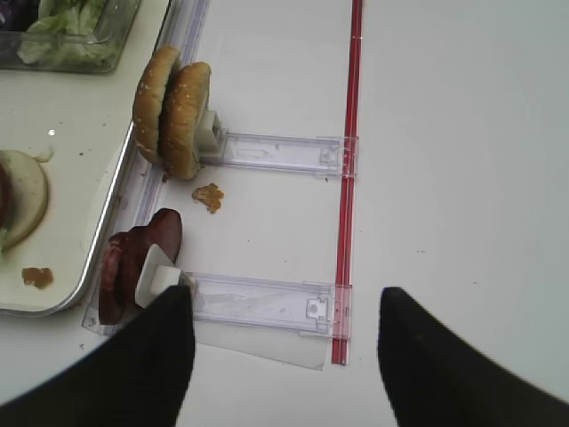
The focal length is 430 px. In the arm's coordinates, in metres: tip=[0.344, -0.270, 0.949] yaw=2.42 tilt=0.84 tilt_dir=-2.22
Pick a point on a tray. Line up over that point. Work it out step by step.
Tray: at (84, 177)
Going straight down, the gripper lands at: (307, 378)
Offset right in the image ≈ -0.184 m
Offset up in the image ≈ 0.158 m
Image right, in the arm's axes = (cos(yaw), sin(yaw)) = (cos(2.42), sin(2.42)) = (-0.751, 0.661)
Image up, in the arm's axes = (-sin(yaw), cos(yaw)) = (-0.661, -0.751)
Move = offset right × image right + offset up × image up = -0.184 × (-0.751, 0.661) + 0.158 × (-0.661, -0.751) = (0.034, -0.240) m
Goal = tip + move = (0.344, -0.270) + (0.034, -0.240) = (0.378, -0.510) m
Length of the move = √(0.034² + (-0.240)²) = 0.242 m
Lined up already (within 0.02 m)? 0.242 ≥ 0.02, so no
